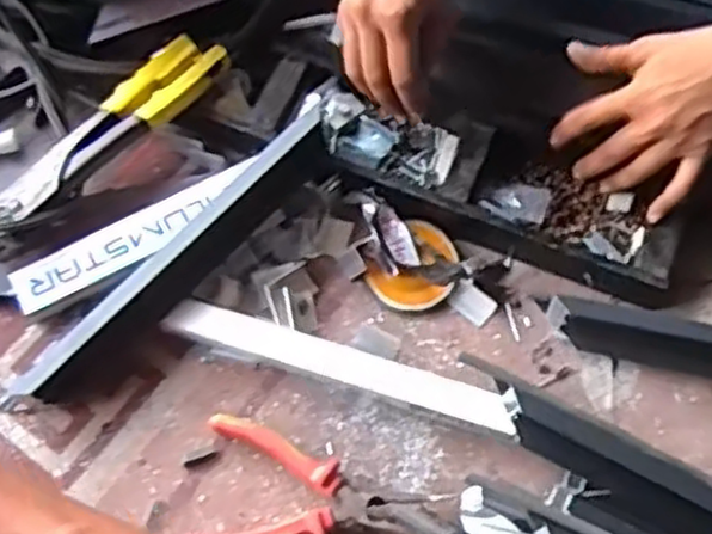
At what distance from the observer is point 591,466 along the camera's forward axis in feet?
2.099

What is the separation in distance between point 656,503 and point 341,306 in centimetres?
28.2

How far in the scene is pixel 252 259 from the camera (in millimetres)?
729

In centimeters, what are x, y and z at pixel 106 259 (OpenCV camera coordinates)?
(-20.3, -0.6, 69.7)

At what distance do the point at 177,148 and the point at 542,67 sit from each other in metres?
0.329

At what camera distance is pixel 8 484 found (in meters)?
0.376

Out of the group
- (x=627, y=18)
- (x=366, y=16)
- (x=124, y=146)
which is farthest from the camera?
(x=627, y=18)

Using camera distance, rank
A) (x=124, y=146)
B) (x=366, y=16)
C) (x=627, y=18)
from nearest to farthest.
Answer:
1. (x=366, y=16)
2. (x=124, y=146)
3. (x=627, y=18)

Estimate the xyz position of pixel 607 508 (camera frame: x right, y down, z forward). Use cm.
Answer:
(18.2, 17.5, 63.1)

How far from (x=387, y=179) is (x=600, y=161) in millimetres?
176

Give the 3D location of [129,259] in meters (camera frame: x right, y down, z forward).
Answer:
(-0.185, -0.006, 0.699)

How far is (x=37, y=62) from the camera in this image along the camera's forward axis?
0.736 meters

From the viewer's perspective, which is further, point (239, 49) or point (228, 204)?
point (239, 49)

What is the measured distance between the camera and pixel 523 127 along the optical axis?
79.4 centimetres

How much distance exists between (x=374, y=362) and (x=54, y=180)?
299 millimetres

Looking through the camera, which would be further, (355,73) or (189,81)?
(189,81)

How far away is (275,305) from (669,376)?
323 mm

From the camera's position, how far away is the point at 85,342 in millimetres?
645

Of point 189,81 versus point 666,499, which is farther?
point 189,81

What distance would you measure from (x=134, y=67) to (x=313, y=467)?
38.3 centimetres

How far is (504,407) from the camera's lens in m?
0.653

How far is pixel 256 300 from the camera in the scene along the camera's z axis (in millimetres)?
713

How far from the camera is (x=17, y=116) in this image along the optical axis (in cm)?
75.9
